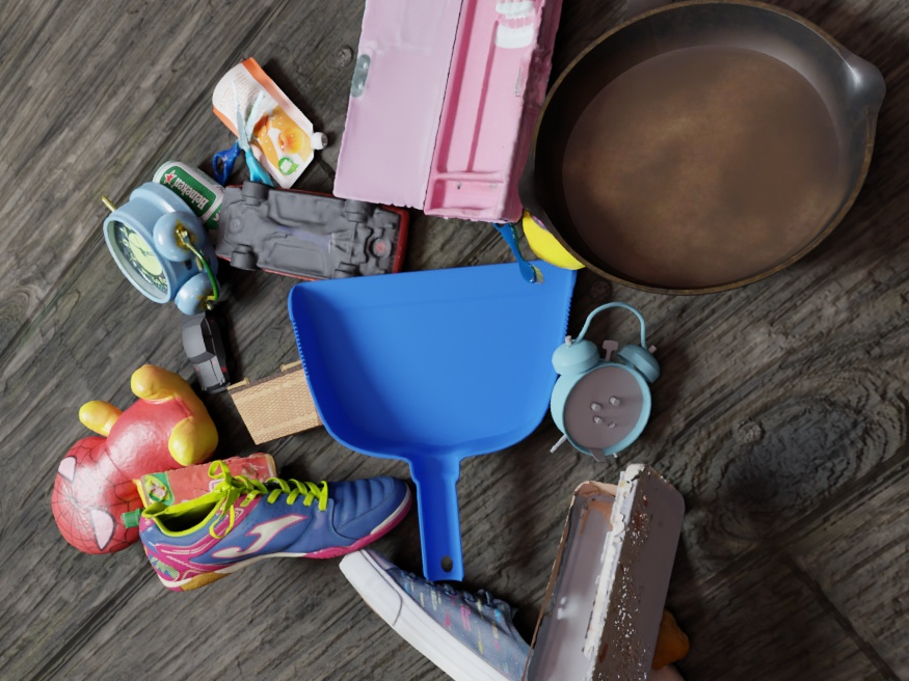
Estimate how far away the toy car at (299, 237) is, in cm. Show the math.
Edges: (218, 221), (405, 252)
Physical size across the view ≈ 17.5 cm
Size in pixels = √((405 − 218)² + (252 − 221)²) = 190 px
Focal length ≈ 950 px
Depth = focal length × physical size ÷ size in pixels = 950 × 17.5 ÷ 190 = 87.5 cm
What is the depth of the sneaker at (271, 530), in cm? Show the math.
Edges: (139, 539), (407, 484)
Physical size across the view ≈ 24.0 cm
Size in pixels = √((407 − 139)² + (539 − 484)²) = 274 px
Depth = focal length × physical size ÷ size in pixels = 950 × 24.0 ÷ 274 = 83.2 cm
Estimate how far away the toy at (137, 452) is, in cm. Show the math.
Edges: (188, 383), (59, 531)
Physical size across the view ≈ 20.2 cm
Size in pixels = √((188 − 59)² + (531 − 383)²) = 196 px
Depth = focal length × physical size ÷ size in pixels = 950 × 20.2 ÷ 196 = 97.9 cm
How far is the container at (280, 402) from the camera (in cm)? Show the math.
Edges: (240, 416), (310, 392)
Physical size across the view ≈ 6.9 cm
Size in pixels = √((310 − 240)² + (416 − 392)²) = 74 px
Depth = focal length × physical size ÷ size in pixels = 950 × 6.9 ÷ 74 = 88.6 cm
